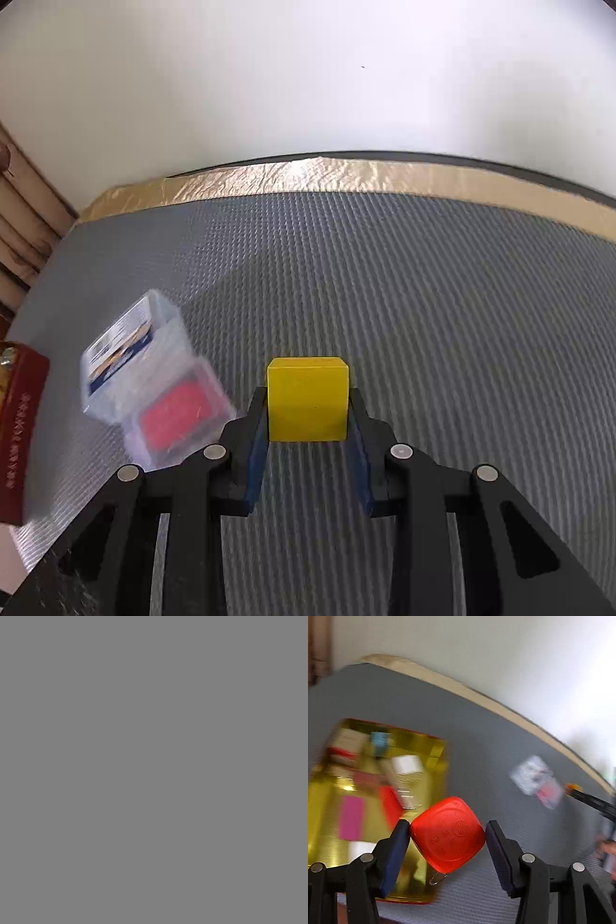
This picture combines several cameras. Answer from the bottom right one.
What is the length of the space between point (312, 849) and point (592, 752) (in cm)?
85.6

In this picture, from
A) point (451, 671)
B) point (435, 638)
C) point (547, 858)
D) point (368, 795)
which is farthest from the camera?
point (451, 671)

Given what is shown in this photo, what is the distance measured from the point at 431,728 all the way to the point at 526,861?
1.100ft

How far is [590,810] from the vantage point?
441 millimetres

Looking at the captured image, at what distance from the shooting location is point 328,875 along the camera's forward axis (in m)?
0.06

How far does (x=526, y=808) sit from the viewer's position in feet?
1.13

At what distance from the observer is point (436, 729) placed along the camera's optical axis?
0.37 metres

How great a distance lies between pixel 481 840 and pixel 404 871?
0.14 meters

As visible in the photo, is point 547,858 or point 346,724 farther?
point 547,858

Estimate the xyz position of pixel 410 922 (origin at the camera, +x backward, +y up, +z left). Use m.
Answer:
(-0.164, -0.203, 0.063)

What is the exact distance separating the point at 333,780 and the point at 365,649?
589mm

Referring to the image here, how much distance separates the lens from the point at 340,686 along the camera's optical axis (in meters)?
0.34

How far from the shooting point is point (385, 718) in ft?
1.11

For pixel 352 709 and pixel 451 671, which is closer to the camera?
pixel 352 709

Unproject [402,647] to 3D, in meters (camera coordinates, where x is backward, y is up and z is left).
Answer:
(-0.482, 0.426, 0.195)

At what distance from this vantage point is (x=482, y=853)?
10.14 inches

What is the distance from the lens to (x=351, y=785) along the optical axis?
0.724ft

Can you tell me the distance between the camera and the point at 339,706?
0.31 meters

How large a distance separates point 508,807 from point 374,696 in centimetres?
38.9

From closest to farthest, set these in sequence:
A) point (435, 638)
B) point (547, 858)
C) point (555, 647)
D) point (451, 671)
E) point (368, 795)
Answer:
point (368, 795) → point (547, 858) → point (555, 647) → point (435, 638) → point (451, 671)

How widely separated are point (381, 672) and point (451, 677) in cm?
23.0

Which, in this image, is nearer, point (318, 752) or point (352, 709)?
point (318, 752)

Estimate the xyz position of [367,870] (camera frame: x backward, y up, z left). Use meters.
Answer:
(-0.062, -0.045, 0.041)
